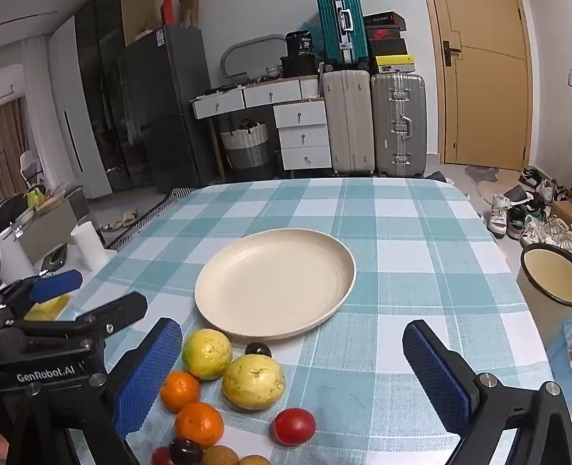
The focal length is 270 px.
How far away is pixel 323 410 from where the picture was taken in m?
0.184

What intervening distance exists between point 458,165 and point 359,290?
2177 mm

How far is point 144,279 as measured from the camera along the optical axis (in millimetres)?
386

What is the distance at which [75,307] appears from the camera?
34.5cm

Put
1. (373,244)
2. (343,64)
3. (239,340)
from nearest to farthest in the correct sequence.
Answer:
(239,340) < (373,244) < (343,64)

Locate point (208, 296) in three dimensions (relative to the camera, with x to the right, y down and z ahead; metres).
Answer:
(-0.095, 0.077, 0.311)

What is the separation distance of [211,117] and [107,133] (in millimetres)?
1297

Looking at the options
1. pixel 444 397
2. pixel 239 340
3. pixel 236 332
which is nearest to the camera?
pixel 444 397

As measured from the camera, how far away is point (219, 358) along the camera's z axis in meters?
0.208

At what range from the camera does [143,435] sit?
168 mm

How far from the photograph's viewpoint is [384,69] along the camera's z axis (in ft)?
4.658

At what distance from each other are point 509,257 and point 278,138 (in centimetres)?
167.9

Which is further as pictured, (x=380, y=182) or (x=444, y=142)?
(x=444, y=142)

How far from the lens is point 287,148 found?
5.901 ft

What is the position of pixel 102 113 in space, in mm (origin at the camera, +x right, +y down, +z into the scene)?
(-1858, -1233, 2061)

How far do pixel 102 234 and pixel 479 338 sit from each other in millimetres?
2218

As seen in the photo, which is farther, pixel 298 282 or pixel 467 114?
pixel 467 114

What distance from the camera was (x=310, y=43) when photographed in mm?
1434

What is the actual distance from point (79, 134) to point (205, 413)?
3317mm

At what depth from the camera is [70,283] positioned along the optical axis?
7.09 inches

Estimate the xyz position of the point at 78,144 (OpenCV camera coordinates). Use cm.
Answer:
(-238.4, -105.3, 230.0)

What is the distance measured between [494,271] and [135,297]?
15.40 inches

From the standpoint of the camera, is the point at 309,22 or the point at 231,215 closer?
the point at 231,215
